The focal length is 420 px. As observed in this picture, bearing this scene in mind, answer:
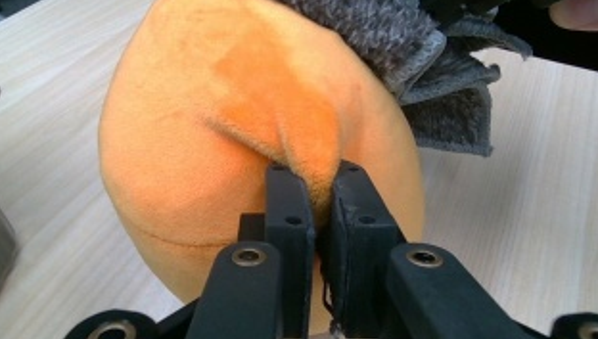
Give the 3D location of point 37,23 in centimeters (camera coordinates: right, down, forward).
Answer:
(-24.5, -13.7, 37.5)

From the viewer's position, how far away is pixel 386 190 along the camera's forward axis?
0.427 feet

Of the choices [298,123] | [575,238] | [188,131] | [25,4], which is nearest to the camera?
[298,123]

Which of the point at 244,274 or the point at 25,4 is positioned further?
the point at 25,4

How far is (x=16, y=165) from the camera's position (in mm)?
256

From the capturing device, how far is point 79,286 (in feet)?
0.66

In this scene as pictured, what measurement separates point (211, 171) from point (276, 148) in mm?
17

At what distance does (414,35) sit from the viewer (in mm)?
141

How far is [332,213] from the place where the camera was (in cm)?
9.3

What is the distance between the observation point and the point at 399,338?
0.247 feet

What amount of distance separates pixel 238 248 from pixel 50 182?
0.22 meters

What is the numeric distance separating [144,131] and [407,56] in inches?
3.53

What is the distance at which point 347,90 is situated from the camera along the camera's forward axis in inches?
4.55

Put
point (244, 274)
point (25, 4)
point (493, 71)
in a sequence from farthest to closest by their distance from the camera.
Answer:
1. point (25, 4)
2. point (493, 71)
3. point (244, 274)

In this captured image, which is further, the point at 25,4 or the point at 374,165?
the point at 25,4

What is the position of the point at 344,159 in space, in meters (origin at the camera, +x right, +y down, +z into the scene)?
(0.012, -0.003, 0.115)

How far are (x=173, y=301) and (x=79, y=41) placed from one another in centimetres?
27.1

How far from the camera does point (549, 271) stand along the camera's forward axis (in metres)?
0.21

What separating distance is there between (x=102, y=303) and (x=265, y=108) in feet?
0.48

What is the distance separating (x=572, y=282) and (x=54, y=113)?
0.33 meters

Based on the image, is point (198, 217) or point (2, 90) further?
point (2, 90)

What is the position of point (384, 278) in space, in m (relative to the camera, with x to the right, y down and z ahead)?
(0.016, 0.021, 0.079)

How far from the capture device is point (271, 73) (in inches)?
4.87
